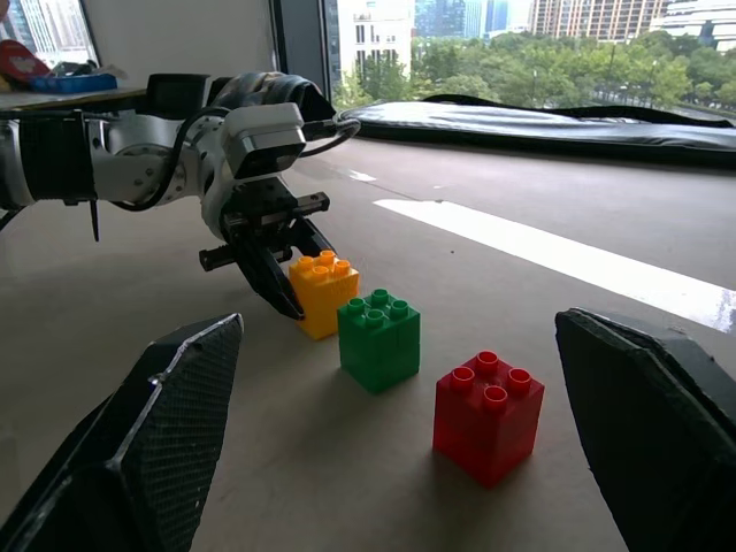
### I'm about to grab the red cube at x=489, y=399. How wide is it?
5 centimetres.

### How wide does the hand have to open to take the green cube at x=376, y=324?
4 centimetres.

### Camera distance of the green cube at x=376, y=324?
22 centimetres.

